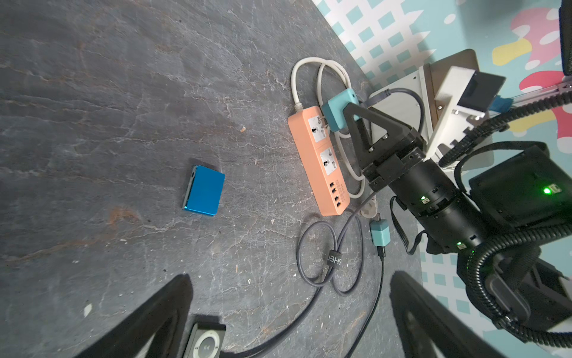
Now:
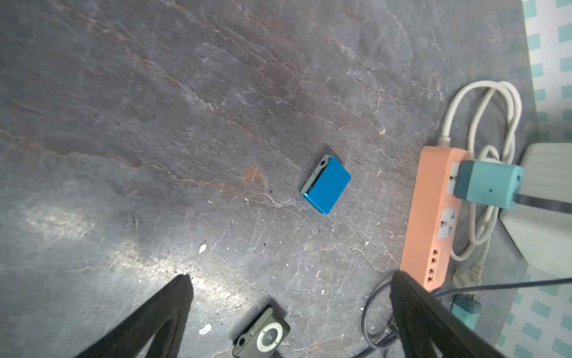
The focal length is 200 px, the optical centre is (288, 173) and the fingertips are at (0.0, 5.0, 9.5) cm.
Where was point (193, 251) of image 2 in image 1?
[76, 317]
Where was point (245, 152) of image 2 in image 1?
[100, 198]
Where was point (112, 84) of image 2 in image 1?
out of view
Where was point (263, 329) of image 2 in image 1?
[195, 346]
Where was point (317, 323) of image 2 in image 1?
[257, 310]
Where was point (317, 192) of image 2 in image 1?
[196, 201]
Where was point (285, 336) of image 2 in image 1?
[224, 337]
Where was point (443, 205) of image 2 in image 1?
[318, 151]
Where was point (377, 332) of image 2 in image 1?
[317, 274]
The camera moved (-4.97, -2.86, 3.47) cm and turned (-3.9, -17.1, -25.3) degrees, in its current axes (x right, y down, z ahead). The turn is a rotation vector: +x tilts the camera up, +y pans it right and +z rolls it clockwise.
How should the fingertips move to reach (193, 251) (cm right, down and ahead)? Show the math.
In image 1: (76, 317)
Lens distortion: small
With the camera's turn undone = (76, 317) rotated by (3.9, 17.1, 25.3) degrees = (152, 202)
Disparity in y = 202 - 251 = -49 px
Pixels from centre = 202 - 173 = 29 px
Depth = (focal length × move down - pixels from centre × move ahead) / disparity = (200 × (-2.86) - 29 × 3.47) / (-49) = (-572 - 100.63) / (-49) = -672.63 / (-49) = 13.7 cm
Right of the camera ≈ -6.5 cm
Down from the camera ≈ 5.0 cm
From the fingertips = (right, down, depth) - fingertips = (-6.5, 5.0, 13.7) - (0.0, 5.0, 9.5) = (-6.5, 0.0, 4.2) cm
Is that point where the fingertips would close? no
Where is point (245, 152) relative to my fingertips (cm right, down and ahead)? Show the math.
In image 1: (100, 198)
Lens distortion: small
With the camera's turn undone = (100, 198) rotated by (3.9, 17.1, 25.3) degrees = (196, 125)
Disparity in x = 196 - 245 = -49 px
Pixels from centre = 196 - 288 = -92 px
Depth = (focal length × move right - pixels from centre × move ahead) / disparity = (200 × (-4.97) - (-92) × 3.47) / (-49) = (-994 - (-319.24)) / (-49) = -674.76 / (-49) = 13.8 cm
Right of the camera = (x - centre x) × depth / focal length = (245 - 288) × 13.8 / 200 = -3.0 cm
Down from the camera = (y - centre y) × depth / focal length = (152 - 173) × 13.8 / 200 = -1.4 cm
From the fingertips = (right, down, depth) - fingertips = (-3.0, -1.4, 13.8) - (0.0, 5.0, 9.5) = (-3.0, -6.4, 4.3) cm
Is that point where the fingertips would close? no
